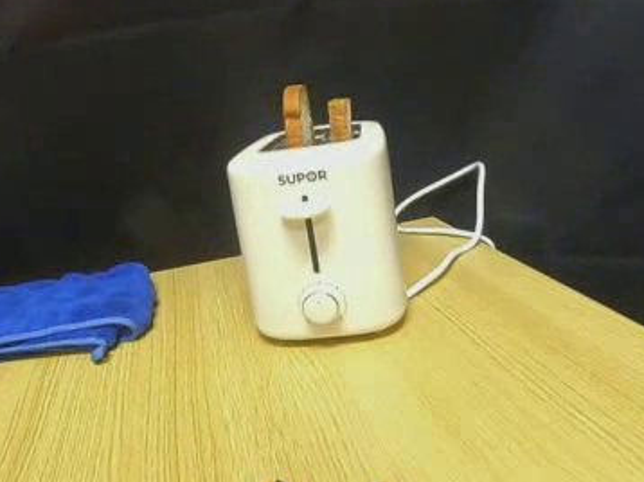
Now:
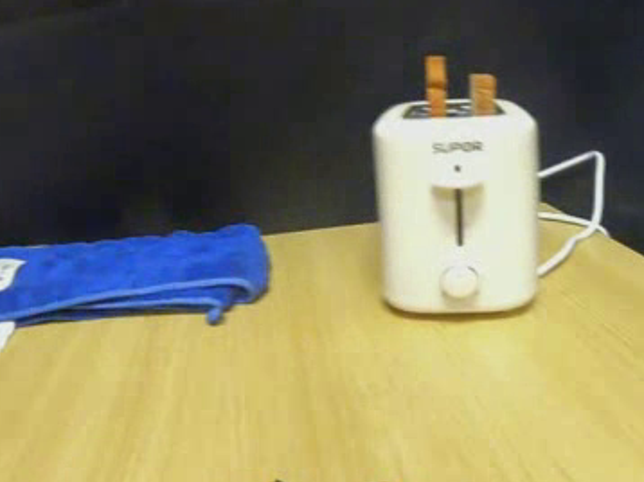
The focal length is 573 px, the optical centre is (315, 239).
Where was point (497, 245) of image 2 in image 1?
[354, 269]
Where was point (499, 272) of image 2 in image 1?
[360, 295]
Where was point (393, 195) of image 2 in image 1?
[248, 228]
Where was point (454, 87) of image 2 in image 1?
[315, 114]
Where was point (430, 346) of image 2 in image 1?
[299, 372]
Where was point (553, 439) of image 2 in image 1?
[406, 459]
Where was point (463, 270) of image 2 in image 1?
[321, 297]
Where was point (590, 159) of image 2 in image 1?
[473, 170]
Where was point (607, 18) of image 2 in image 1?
[478, 29]
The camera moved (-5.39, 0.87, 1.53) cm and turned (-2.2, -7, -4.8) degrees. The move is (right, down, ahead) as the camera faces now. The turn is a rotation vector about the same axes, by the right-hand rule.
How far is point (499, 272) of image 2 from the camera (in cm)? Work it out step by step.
Same point in image 1: (360, 295)
Lens distortion: too large to triangulate
Estimated depth: about 41.6 cm
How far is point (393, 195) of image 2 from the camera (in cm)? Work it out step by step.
Same point in image 1: (248, 228)
Lens distortion: too large to triangulate
Estimated depth: about 42.6 cm
